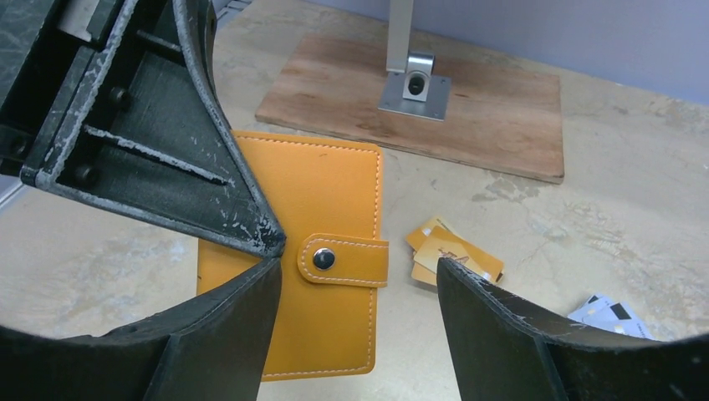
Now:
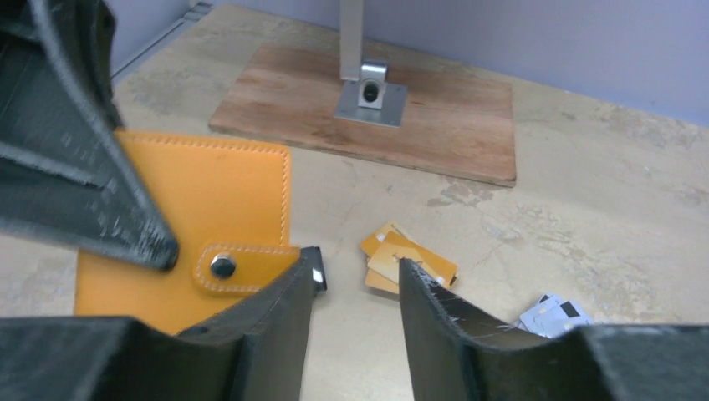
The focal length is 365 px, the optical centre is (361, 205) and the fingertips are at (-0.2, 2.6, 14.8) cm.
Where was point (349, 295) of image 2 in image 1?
[394, 287]
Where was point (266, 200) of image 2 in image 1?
[361, 197]
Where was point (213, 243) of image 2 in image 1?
[316, 236]
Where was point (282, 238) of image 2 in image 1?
[374, 232]
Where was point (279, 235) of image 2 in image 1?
[372, 229]
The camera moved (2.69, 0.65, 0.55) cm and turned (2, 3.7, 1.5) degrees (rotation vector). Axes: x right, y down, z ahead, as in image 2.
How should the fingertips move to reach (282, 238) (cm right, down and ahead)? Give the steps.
Same point in image 1: (374, 232)
Lens distortion: small
Without the rotation = (374, 232) rotated by (-2, -3.7, -1.5) degrees = (351, 245)
Disparity in x = 351 - 282 = 69 px
Pixels from centre = 351 - 361 = -10 px
Depth = (focal length * move right - pixels from centre * move ahead) / disparity = (365 * 2.69 - (-10) * 0.55) / 69 = (981.85 - (-5.5)) / 69 = 987.35 / 69 = 14.3 cm
Right of the camera = (x - centre x) * depth / focal length = (282 - 361) * 14.3 / 365 = -3.1 cm
Down from the camera = (y - centre y) * depth / focal length = (238 - 205) * 14.3 / 365 = 1.3 cm
From the fingertips = (right, down, depth) - fingertips = (-3.1, 1.3, 14.3) - (-0.2, 2.6, 14.8) = (-2.9, -1.3, -0.5) cm
If I closed now, would that point be between the fingertips? maybe
